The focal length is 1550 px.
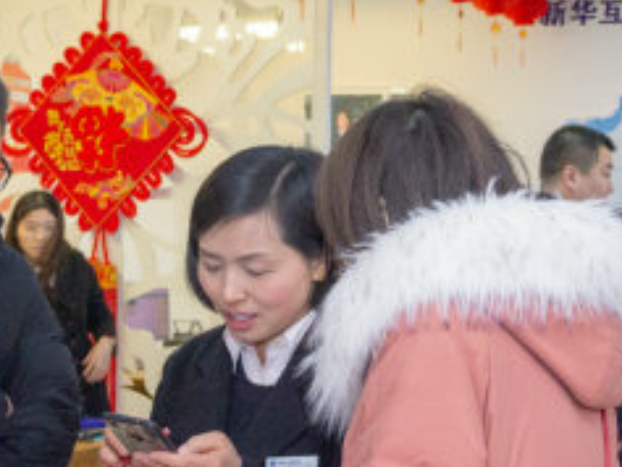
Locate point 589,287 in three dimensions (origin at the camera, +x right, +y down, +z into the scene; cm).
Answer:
(33, 6, 184)

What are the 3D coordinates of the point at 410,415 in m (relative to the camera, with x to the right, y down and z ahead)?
(0.11, 0.21, 1.76)

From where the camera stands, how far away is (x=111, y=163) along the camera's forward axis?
7.96 meters

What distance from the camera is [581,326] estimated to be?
1.86 metres

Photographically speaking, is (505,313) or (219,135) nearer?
(505,313)

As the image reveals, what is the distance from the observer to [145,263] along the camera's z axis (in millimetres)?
8036

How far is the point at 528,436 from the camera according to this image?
181 centimetres

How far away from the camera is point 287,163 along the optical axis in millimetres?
2256

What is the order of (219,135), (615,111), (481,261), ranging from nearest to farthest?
(481,261) → (219,135) → (615,111)

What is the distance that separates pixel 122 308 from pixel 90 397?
146 cm

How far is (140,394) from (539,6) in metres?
4.76

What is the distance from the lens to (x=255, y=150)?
7.39 feet

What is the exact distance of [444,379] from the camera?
1.78 m

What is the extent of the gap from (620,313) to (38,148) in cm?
643

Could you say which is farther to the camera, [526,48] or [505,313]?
[526,48]

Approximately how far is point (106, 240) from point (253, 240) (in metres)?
6.04

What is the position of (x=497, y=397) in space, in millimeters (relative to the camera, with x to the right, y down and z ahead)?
(215, 190, 1802)

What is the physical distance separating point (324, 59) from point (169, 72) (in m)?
0.80

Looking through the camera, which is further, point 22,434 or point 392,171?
point 22,434

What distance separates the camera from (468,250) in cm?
180

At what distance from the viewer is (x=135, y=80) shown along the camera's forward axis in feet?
26.1

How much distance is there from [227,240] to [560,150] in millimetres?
3027

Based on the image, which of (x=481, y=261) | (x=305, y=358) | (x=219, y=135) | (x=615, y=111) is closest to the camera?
(x=481, y=261)
